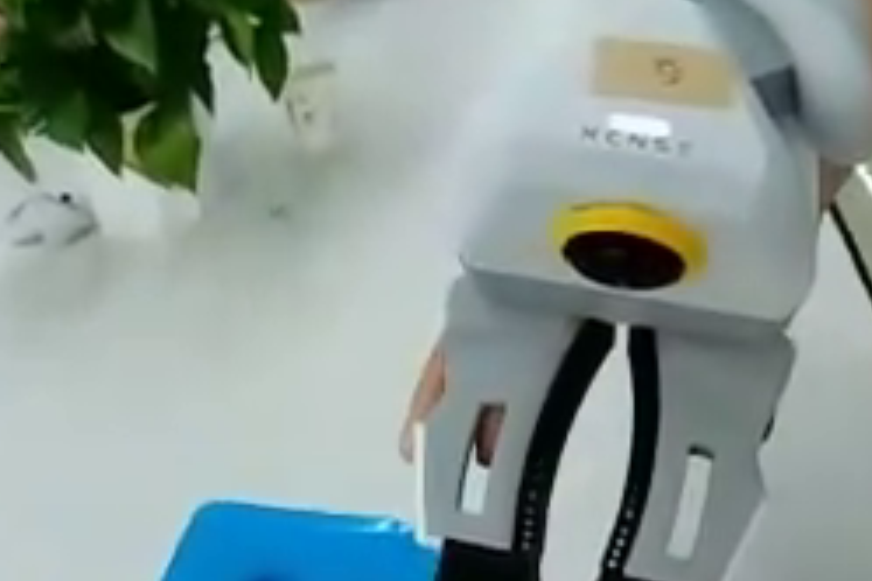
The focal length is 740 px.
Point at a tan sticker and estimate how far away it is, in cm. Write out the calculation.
Position in the image: (670, 75)
Edge pixels: (594, 66), (737, 80)
Size in pixels = sqrt((737 - 594)**2 + (80 - 66)**2) = 144 px
True size ~ 2.5 cm
Depth = focal length * true size / size in pixels = 740 * 2.5 / 144 = 12.8 cm
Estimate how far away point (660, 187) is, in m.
0.119
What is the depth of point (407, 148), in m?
0.755
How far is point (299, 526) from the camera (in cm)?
29.0
